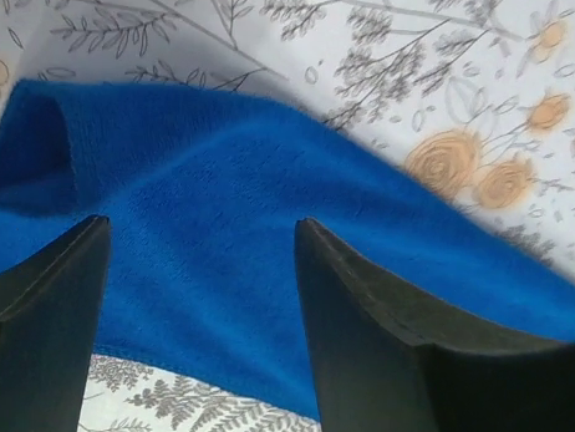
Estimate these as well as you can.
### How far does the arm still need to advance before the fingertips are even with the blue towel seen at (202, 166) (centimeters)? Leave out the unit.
4.7

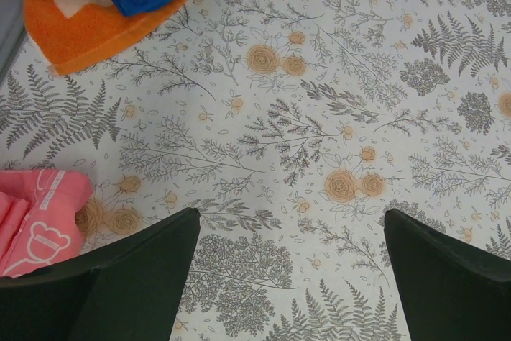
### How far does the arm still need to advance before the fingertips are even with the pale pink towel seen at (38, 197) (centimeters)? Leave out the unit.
7.2

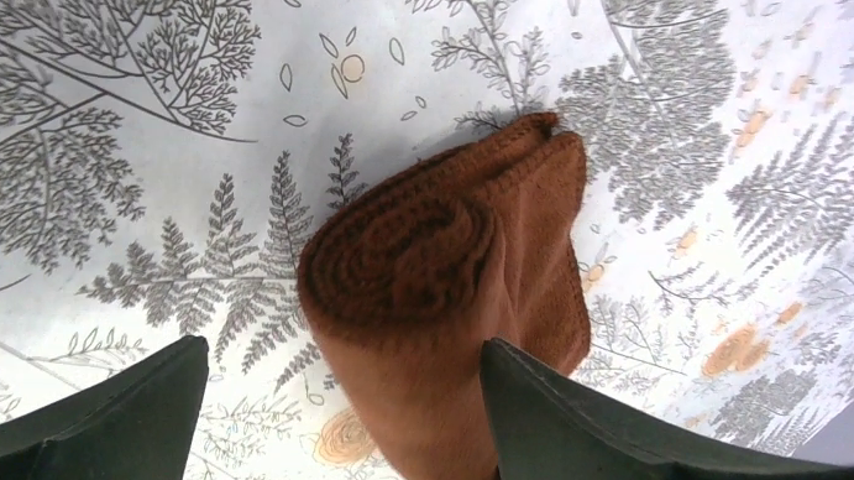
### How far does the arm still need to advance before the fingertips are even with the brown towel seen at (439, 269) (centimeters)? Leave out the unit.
1.9

